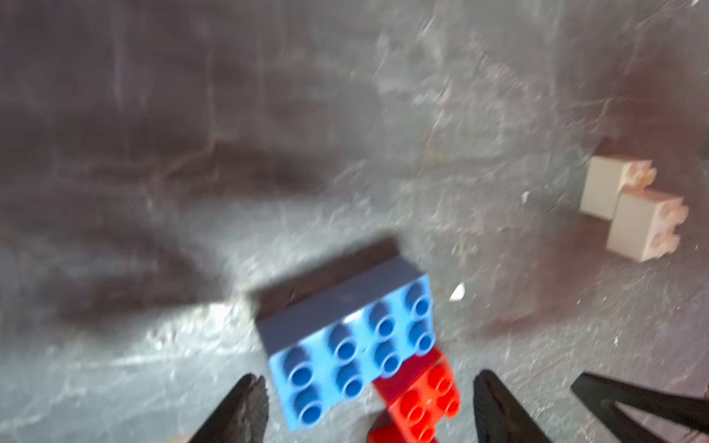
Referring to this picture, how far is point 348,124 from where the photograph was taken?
0.122 metres

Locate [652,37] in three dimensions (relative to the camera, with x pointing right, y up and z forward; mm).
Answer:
(181, 104, 197)

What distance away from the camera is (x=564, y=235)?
0.211m

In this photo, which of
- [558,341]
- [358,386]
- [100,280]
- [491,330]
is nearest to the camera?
[100,280]

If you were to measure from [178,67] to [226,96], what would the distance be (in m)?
0.014

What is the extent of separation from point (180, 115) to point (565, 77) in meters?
0.177

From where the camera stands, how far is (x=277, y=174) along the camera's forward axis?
0.379 feet

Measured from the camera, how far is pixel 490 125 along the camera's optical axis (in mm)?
154

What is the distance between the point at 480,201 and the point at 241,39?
0.399ft

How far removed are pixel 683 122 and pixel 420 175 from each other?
0.809 ft

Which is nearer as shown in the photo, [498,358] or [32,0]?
[32,0]

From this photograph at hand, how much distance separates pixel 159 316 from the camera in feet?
0.369

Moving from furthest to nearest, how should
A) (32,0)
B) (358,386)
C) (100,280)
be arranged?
1. (358,386)
2. (100,280)
3. (32,0)

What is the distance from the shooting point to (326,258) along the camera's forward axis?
0.135 m

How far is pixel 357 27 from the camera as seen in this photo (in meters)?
0.112

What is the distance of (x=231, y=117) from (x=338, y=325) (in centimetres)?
7.2

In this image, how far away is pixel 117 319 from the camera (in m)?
0.107

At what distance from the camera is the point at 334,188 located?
0.127m

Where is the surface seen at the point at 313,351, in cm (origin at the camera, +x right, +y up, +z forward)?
(-1.3, -4.0, 12.0)

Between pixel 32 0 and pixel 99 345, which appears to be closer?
pixel 32 0

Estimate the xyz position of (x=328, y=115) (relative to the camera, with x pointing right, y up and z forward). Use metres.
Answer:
(-0.009, 0.034, 0.117)

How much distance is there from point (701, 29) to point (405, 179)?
257mm

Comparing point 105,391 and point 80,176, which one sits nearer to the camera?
point 80,176
